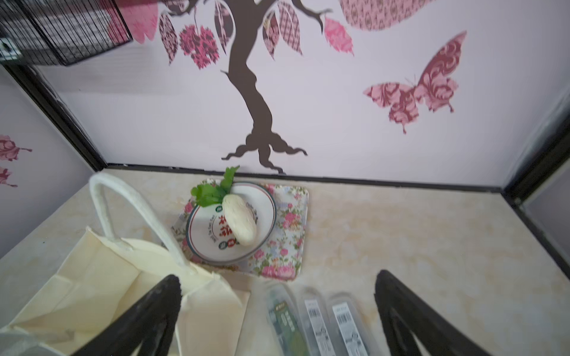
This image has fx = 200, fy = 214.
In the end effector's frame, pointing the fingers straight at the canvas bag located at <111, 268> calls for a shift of 0.267 m to the left and 0.185 m down.
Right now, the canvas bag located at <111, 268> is 0.360 m from the gripper tips.
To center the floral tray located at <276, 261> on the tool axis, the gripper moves 0.006 m to the left and 0.231 m down.
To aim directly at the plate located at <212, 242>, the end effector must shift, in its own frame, down.
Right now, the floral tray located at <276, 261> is 0.313 m from the gripper tips.
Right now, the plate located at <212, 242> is 0.366 m from the gripper tips.
